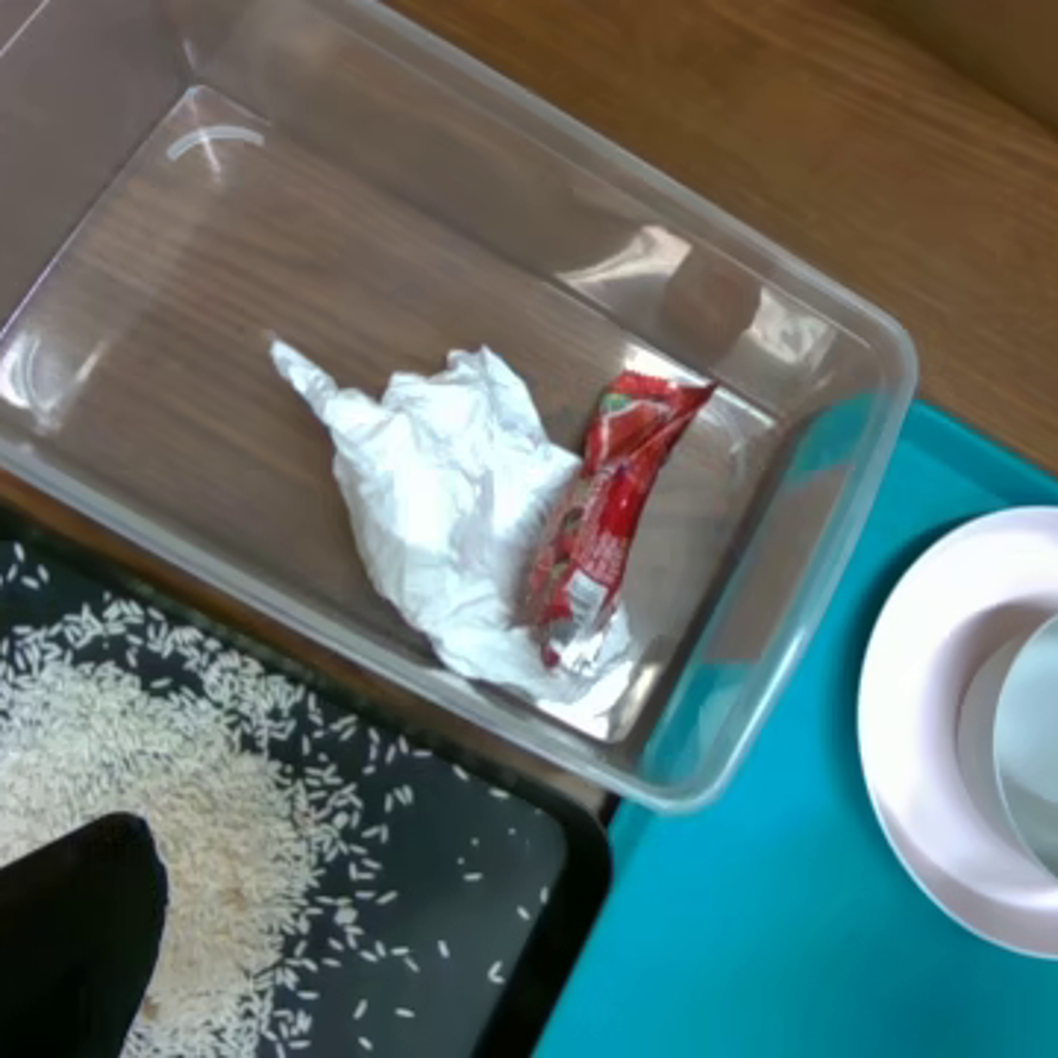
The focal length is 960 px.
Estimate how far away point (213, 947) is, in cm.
34.2
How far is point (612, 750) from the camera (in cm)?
37.9
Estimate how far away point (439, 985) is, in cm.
35.6
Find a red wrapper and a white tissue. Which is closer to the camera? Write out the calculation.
Red wrapper: at (650, 407), depth ≈ 39.2 cm
White tissue: at (454, 471), depth ≈ 34.6 cm
Comparison: 34.6 < 39.2
Closer to the camera: white tissue
